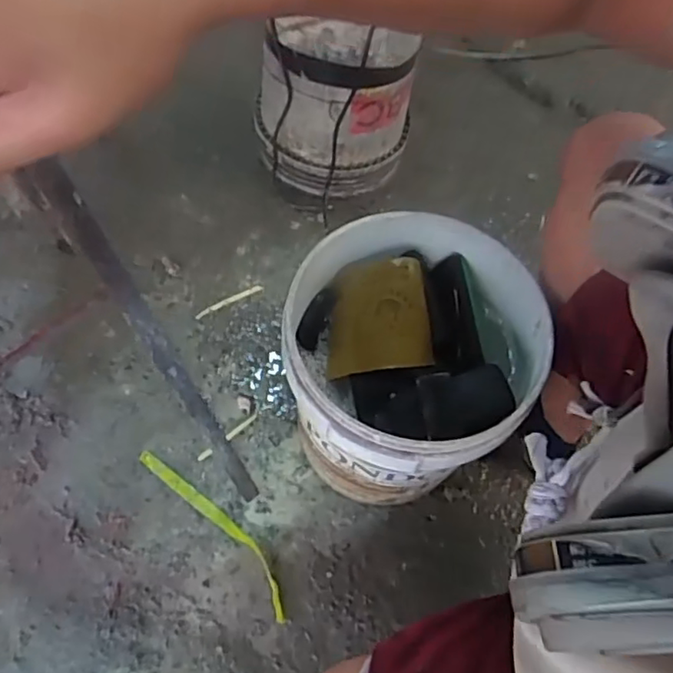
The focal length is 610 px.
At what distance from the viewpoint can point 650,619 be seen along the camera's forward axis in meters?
0.191

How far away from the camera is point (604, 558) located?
0.197 m

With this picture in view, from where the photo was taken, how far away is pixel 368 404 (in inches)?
28.26

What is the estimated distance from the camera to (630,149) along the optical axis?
0.793 feet

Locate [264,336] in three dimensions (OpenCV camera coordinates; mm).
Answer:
(-121, 1, 1017)

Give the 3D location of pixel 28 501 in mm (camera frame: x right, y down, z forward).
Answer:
(-442, 237, 870)

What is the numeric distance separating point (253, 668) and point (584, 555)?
0.725m

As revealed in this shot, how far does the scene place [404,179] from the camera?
122.3cm

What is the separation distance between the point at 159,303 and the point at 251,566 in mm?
463

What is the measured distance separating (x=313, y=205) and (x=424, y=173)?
25.4 centimetres

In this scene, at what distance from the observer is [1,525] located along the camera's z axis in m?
0.856

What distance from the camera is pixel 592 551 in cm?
20.0

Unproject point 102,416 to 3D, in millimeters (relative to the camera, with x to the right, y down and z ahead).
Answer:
(-361, 123, 934)

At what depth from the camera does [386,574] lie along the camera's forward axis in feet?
2.802

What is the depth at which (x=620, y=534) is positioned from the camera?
201 millimetres

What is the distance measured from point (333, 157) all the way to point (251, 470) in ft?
1.872

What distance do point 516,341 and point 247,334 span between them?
0.455 meters

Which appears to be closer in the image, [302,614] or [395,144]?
[302,614]

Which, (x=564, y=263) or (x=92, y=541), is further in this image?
(x=92, y=541)

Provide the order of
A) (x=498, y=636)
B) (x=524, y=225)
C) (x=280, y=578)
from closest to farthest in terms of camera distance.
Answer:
(x=498, y=636) → (x=280, y=578) → (x=524, y=225)

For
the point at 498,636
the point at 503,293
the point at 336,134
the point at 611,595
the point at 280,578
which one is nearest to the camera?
the point at 611,595

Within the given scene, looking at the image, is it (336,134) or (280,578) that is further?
(336,134)

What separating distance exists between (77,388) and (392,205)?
0.671 m
